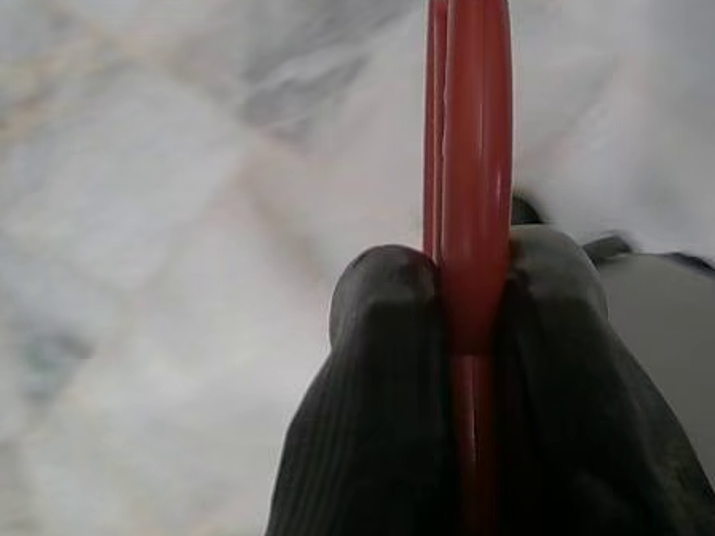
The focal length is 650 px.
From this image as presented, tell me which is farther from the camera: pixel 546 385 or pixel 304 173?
pixel 304 173

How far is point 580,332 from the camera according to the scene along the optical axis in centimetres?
6.7

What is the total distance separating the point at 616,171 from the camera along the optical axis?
1.990ft

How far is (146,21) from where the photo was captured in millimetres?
650

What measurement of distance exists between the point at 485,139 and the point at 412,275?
0.018 m

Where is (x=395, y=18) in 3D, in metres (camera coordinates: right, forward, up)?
(0.036, 0.610, 0.240)

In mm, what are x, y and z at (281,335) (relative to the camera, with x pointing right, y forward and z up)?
(-77, 691, -70)

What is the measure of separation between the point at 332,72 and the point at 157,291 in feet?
0.963

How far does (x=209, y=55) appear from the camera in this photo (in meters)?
0.646

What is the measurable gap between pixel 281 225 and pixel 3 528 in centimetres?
56.6

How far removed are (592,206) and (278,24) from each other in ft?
1.163

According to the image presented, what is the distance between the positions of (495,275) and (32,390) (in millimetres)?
846

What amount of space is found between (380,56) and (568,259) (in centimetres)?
57.7

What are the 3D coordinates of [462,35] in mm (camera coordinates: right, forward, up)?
(13, 76, 28)

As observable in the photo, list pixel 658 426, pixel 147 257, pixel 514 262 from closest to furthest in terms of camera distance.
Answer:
1. pixel 658 426
2. pixel 514 262
3. pixel 147 257

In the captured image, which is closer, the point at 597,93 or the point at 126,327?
the point at 597,93

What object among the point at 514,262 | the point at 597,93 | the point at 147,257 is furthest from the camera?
the point at 147,257

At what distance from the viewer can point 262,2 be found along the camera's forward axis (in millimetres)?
627

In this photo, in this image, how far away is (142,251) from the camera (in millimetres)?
699

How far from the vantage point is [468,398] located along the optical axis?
74 millimetres

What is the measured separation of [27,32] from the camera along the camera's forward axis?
0.679 metres

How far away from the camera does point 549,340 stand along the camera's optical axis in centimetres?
6.6

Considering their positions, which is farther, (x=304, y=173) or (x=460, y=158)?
(x=304, y=173)
